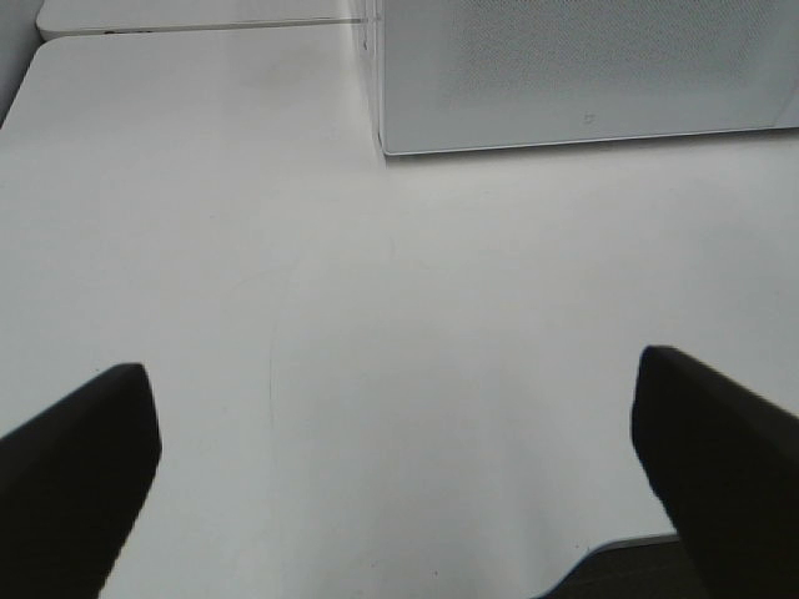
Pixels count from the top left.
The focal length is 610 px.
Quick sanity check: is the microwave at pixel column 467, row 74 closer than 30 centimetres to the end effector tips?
No.

